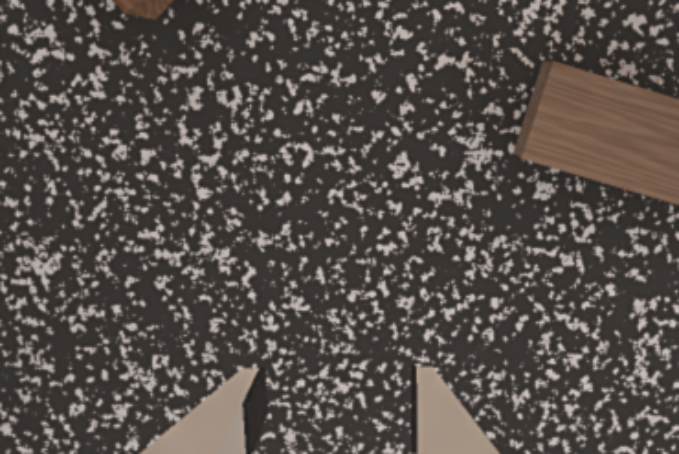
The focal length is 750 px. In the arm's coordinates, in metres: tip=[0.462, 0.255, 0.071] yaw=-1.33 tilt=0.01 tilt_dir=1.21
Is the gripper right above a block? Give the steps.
Block: at (635, 138)
Spot straight below the gripper: (365, 268)
Offset right in the image ~ 0.082 m
Offset up in the image ~ 0.045 m
Image right, in the arm's axes = (cos(yaw), sin(yaw)) = (cos(-1.33), sin(-1.33)) = (0.238, -0.971)
Image up, in the arm's axes = (-sin(yaw), cos(yaw)) = (0.971, 0.238)
Move = offset right * image right + offset up * image up = 0.082 * (0.238, -0.971) + 0.045 * (0.971, 0.238) = (0.063, -0.069) m
Goal = tip + move = (0.462, 0.255) + (0.063, -0.069) = (0.525, 0.186) m
Length of the move = sqrt(0.063**2 + (-0.069)**2) = 0.093 m
Lined up (within 0.02 m)? 0.093 >= 0.02, so no
